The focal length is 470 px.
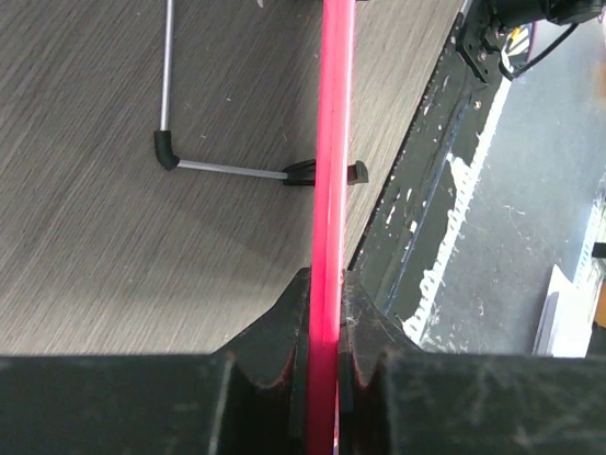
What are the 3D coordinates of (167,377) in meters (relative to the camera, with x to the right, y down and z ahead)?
(-0.010, 0.011, 0.034)

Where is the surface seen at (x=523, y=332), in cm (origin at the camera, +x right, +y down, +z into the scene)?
(30.7, 14.6, 64.2)

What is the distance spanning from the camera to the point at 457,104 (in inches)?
20.53

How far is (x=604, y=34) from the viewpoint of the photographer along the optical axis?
0.789 m

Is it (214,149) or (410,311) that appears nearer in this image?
(214,149)

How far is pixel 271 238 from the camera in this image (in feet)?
1.222

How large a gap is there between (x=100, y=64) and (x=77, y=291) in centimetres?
13.6

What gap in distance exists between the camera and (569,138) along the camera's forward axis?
0.712 m

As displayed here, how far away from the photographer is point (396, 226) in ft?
1.526

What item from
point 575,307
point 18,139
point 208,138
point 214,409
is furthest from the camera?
point 575,307

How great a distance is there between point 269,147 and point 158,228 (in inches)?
4.19

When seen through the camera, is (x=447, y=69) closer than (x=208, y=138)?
No

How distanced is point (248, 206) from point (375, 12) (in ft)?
0.746

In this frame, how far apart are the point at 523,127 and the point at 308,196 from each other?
386 mm

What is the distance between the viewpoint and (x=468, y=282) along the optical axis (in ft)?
1.803

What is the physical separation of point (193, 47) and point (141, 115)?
6.2cm

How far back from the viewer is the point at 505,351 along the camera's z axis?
610 mm

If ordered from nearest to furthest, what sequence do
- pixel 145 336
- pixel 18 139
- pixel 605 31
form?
pixel 18 139, pixel 145 336, pixel 605 31

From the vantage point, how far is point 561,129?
696 mm

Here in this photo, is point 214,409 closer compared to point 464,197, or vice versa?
point 214,409

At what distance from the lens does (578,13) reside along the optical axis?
0.471 metres

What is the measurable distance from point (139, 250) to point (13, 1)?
0.154 metres

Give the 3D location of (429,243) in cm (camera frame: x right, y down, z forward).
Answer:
(13.5, 1.7, 49.8)
